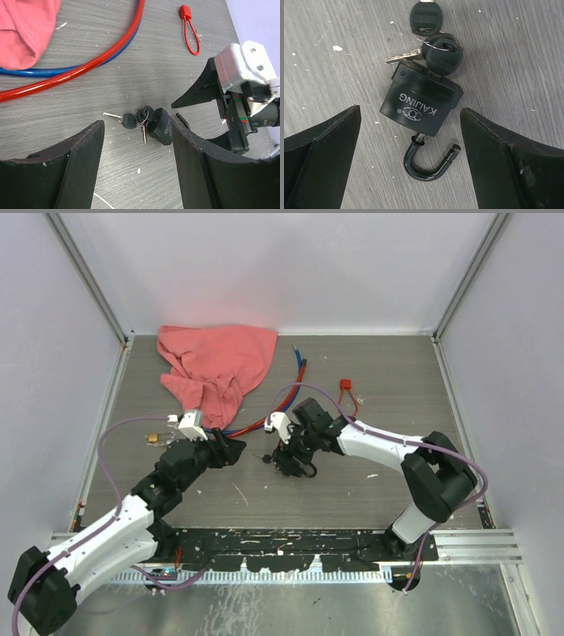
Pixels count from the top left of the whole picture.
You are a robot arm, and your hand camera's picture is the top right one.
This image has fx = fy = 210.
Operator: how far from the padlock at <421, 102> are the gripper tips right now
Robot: Around 1.5 centimetres.
